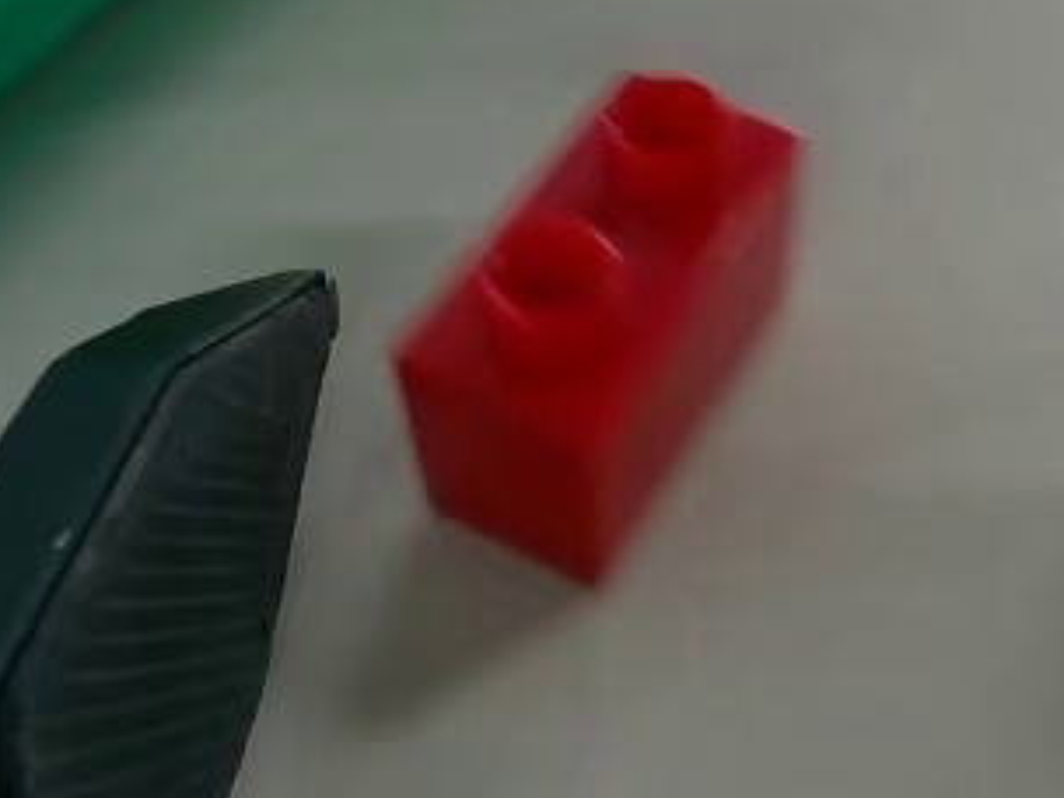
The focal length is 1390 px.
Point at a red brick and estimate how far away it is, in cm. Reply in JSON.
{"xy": [596, 316], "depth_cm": 9.6}
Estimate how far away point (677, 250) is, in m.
0.105
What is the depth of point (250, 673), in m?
0.084
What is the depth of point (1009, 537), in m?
0.112
